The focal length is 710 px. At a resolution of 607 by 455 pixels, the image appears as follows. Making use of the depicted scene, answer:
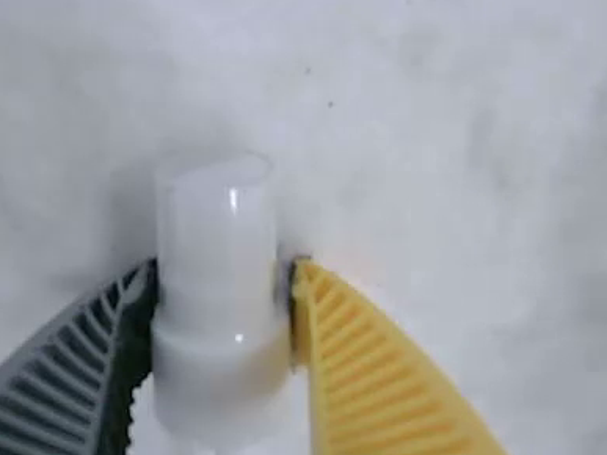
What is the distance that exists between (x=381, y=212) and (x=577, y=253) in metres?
0.039

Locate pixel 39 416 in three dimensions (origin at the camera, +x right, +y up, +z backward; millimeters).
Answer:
(-34, -24, -91)

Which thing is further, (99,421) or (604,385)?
(604,385)

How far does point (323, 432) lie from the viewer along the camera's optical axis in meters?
0.095

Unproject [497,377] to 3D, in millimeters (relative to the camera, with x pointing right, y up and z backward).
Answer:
(39, -30, -153)

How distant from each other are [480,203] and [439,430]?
0.170 ft

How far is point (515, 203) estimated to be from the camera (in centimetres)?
13.6

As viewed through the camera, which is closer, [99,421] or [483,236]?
[99,421]

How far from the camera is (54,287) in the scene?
134 mm

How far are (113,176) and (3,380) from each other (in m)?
0.042

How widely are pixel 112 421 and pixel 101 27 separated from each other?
0.063m

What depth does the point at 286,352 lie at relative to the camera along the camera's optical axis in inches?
4.79

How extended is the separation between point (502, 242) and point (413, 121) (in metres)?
0.031

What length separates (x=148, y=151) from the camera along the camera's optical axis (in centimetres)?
12.4

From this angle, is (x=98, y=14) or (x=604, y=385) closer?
(x=98, y=14)

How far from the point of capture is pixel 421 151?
129mm

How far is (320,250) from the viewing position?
137mm

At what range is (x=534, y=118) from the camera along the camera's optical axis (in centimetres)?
12.9

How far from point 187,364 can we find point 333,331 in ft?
0.080

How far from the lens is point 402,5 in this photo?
11.8 centimetres

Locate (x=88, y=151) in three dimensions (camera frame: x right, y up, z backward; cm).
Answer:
(-3.8, 1.3, -12.3)
